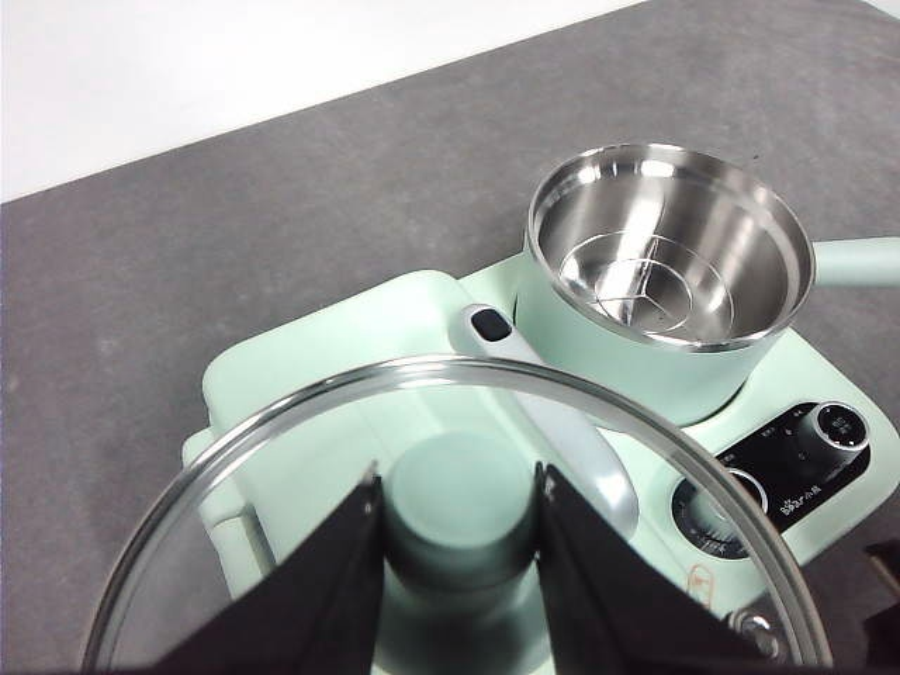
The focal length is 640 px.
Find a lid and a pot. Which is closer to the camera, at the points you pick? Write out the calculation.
Lid: at (436, 443), depth: about 12.1 cm
Pot: at (670, 267), depth: about 41.9 cm
Compare the depths: 12.1 < 41.9
Closer to the camera: lid
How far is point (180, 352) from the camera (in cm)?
46.9
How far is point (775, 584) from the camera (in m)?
0.150
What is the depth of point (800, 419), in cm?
38.2
